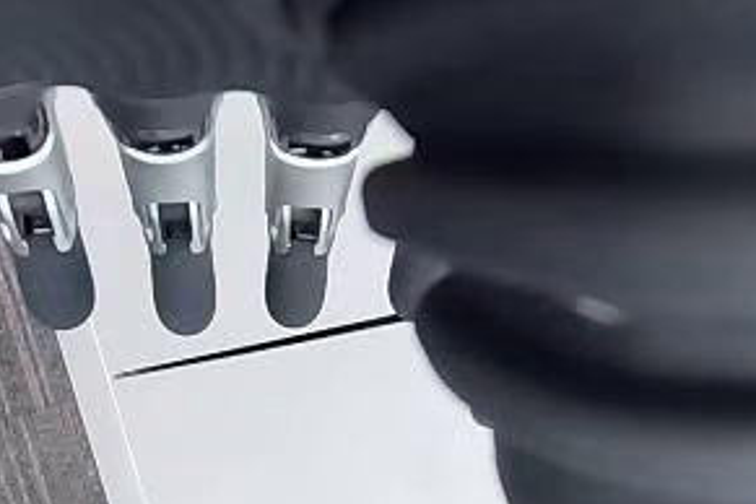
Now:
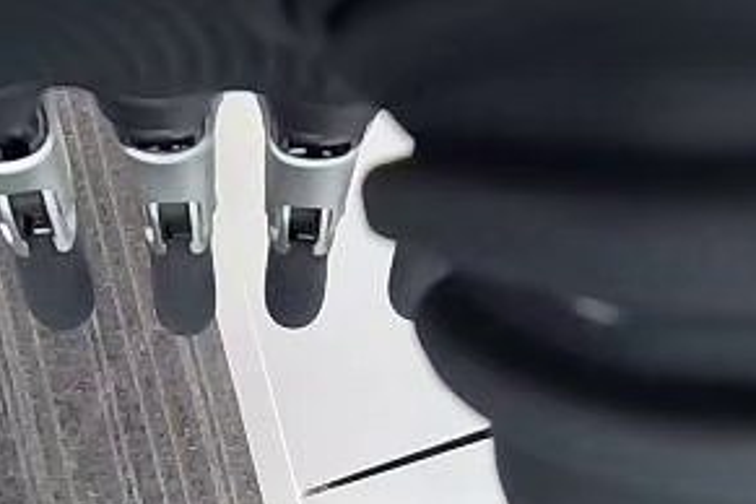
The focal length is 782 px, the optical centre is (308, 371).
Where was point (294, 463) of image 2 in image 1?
[104, 350]
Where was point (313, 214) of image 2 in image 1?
on the gripper
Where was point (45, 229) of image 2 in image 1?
on the gripper
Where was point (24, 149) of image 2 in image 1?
on the gripper
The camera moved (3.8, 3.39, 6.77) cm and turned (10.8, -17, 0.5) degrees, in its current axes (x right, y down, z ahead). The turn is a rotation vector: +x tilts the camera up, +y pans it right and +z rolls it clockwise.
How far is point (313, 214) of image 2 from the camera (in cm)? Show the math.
In image 1: it moves with the camera, so can't triangulate
Depth by eye ~ 17.0 cm
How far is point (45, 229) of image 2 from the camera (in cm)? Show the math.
In image 1: it moves with the camera, so can't triangulate
Depth by eye ~ 14.9 cm
